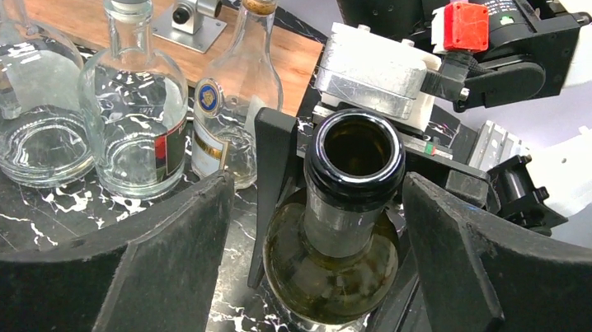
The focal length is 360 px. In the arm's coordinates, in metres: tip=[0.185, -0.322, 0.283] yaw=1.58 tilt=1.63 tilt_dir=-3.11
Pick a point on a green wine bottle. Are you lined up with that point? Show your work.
Green wine bottle: pixel (330, 245)
Going straight down, the gripper lands at: (291, 230)
Error right in the picture ≈ 0.008 m
Error up in the picture ≈ -0.025 m
Picture right, in the arm's axes = (cos(yaw), sin(yaw)) = (cos(1.58), sin(1.58)) = (-0.009, 1.000)
Picture up, in the arm's axes = (-sin(yaw), cos(yaw)) = (-1.000, -0.009)
Move = error right · picture right + error up · picture up = 0.008 · (-0.009, 1.000) + (-0.025) · (-1.000, -0.009) = (0.025, 0.008) m
Goal = tip + move = (0.185, -0.322) + (0.025, 0.008) = (0.210, -0.314) m
Length of the move = √(0.025² + 0.008²) = 0.026 m
Lined up (within 0.02 m)? 0.026 ≥ 0.02, so no
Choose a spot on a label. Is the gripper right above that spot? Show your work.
Label: pixel (209, 150)
Going straight down, the gripper lands at: (291, 230)
Error right in the picture ≈ -0.063 m
Error up in the picture ≈ 0.158 m
Picture right, in the arm's axes = (cos(yaw), sin(yaw)) = (cos(1.58), sin(1.58)) = (-0.009, 1.000)
Picture up, in the arm's axes = (-sin(yaw), cos(yaw)) = (-1.000, -0.009)
Move = error right · picture right + error up · picture up = -0.063 · (-0.009, 1.000) + 0.158 · (-1.000, -0.009) = (-0.157, -0.064) m
Goal = tip + move = (0.185, -0.322) + (-0.157, -0.064) = (0.028, -0.386) m
Length of the move = √((-0.157)² + (-0.064)²) = 0.170 m
Lined up (within 0.02 m)? 0.170 ≥ 0.02, so no
